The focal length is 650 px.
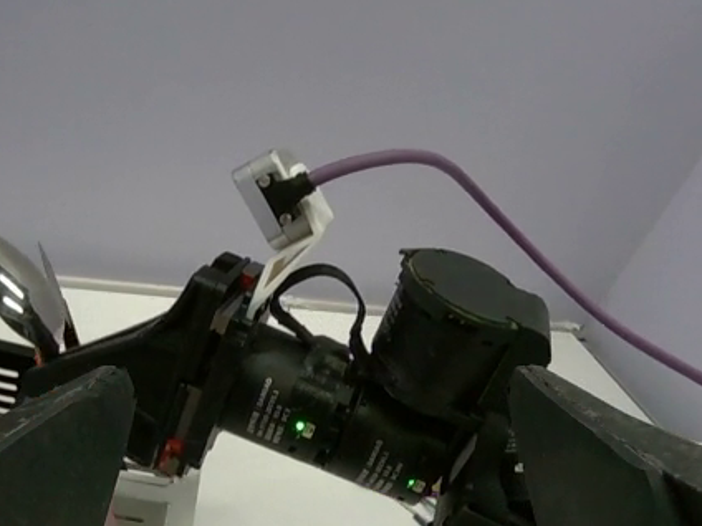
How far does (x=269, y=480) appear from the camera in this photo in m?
0.589

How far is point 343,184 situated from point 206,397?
560 millimetres

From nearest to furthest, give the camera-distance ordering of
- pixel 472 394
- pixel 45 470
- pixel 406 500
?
pixel 45 470 → pixel 472 394 → pixel 406 500

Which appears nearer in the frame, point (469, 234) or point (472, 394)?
point (472, 394)

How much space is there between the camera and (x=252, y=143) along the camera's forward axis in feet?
2.450

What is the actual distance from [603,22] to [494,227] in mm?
295

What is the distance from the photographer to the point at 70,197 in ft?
2.352

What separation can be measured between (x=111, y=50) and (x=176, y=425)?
0.475 meters

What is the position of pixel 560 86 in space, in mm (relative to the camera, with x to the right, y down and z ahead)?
(263, -221, 832)

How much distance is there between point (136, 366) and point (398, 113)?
561 millimetres

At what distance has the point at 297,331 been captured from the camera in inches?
12.11

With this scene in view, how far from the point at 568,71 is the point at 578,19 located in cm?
6.4

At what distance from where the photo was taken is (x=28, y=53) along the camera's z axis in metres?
0.621

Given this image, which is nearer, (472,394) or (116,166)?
(472,394)

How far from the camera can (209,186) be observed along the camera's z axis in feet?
2.502

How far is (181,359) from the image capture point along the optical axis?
286 millimetres

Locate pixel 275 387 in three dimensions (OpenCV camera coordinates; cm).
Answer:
(-3.4, 5.6, 28.9)

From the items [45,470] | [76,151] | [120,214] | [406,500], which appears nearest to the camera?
[45,470]

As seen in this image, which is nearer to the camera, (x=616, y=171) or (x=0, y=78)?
(x=0, y=78)

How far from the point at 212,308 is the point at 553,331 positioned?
0.894 metres

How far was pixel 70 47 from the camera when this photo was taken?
0.629m

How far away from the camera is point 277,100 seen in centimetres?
72.7

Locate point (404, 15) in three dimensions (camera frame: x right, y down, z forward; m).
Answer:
(0.058, -0.265, 0.714)
